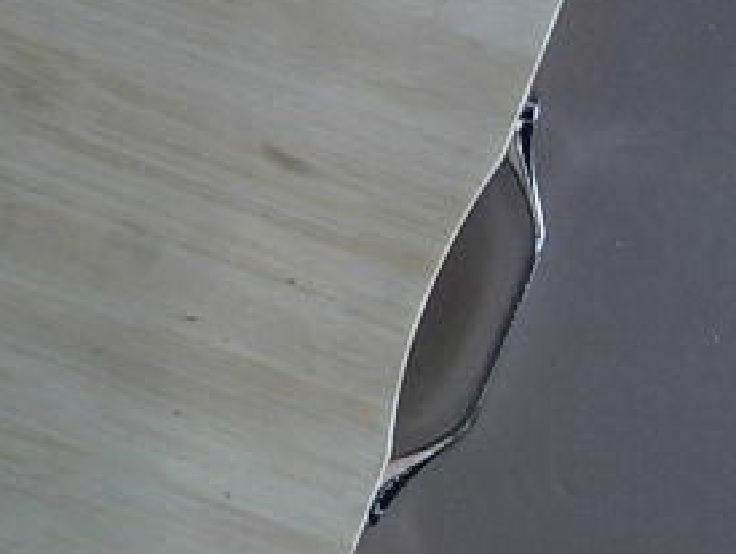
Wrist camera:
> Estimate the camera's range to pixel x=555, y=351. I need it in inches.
13 inches
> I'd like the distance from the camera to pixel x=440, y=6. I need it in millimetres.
301 millimetres
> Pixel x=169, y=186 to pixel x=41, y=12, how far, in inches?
2 inches
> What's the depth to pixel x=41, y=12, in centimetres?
30 centimetres
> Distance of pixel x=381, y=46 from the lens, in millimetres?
302 millimetres
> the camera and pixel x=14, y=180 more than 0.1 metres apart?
Yes
